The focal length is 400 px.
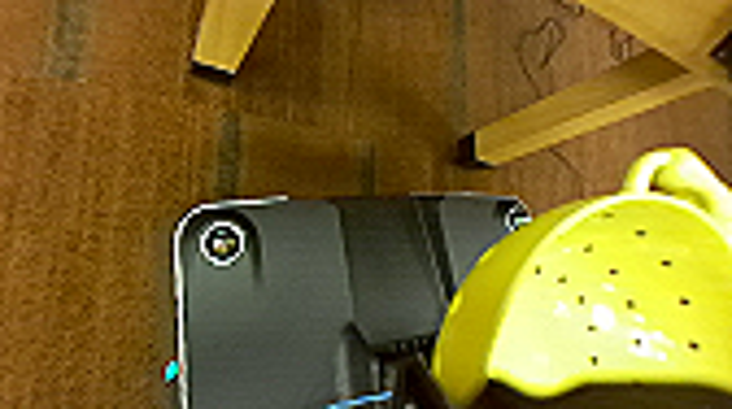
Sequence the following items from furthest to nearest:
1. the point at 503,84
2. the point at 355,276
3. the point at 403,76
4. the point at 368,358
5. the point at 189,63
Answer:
the point at 503,84 → the point at 403,76 → the point at 189,63 → the point at 355,276 → the point at 368,358

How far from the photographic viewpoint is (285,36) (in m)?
0.919

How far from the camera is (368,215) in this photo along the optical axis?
0.677m

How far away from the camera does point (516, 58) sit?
130.2 centimetres

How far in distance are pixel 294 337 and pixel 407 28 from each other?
2.971ft

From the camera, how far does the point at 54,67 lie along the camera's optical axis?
704 millimetres

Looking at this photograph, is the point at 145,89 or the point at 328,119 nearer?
the point at 145,89

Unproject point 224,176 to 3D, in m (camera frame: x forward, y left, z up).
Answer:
(0.810, 0.289, 0.059)

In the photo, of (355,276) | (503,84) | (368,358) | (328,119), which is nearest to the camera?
(368,358)

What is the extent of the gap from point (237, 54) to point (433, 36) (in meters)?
0.643

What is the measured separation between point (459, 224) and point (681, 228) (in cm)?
57.9

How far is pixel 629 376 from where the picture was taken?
0.501 ft

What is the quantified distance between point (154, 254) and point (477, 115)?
92.3 cm

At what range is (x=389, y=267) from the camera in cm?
65.7

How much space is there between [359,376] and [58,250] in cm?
55.2

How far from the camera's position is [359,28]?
1.023 metres

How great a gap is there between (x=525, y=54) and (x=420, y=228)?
0.931 m

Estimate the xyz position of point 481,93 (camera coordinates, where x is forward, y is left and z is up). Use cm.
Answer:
(120.1, -35.1, 33.9)

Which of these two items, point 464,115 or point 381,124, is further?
point 464,115

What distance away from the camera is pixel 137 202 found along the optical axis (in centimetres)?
73.1

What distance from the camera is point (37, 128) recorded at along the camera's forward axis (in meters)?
0.680

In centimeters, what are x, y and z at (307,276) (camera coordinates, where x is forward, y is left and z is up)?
(55.9, 8.3, -10.1)

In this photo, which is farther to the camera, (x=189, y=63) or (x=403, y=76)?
(x=403, y=76)
